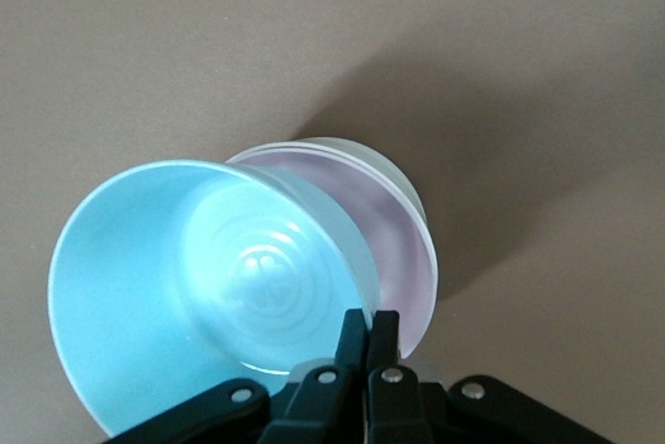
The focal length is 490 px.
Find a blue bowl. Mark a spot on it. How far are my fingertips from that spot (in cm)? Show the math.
Where the fingertips would meet: at (372, 336), depth ~ 16.4 cm
Blue bowl: at (200, 284), depth ~ 20.1 cm
Ahead = object depth - fingertip depth = 20.1 - 16.4 = 3.7 cm
Right of the fingertips ~ -7.3 cm
Down from the fingertips ~ -0.7 cm
Distance = sqrt(ahead**2 + right**2 + down**2) = sqrt(3.7**2 + (-7.3)**2 + (-0.7)**2) = 8.2 cm
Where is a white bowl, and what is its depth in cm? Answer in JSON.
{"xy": [404, 185], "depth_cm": 22.5}
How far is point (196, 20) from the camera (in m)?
0.232
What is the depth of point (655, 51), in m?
0.201
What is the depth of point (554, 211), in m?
0.228
